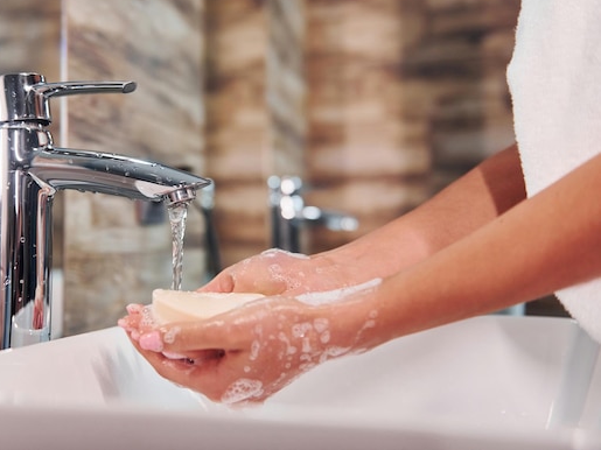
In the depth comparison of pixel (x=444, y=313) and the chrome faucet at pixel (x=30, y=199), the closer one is pixel (x=444, y=313).
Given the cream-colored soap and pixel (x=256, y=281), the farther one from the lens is pixel (x=256, y=281).
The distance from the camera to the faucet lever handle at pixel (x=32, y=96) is 80.5 centimetres.
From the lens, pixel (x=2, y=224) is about 81.1 centimetres away.
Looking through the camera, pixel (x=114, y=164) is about 79.9 centimetres away.
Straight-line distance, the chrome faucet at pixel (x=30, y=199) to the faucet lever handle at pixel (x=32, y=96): 7.4 centimetres.
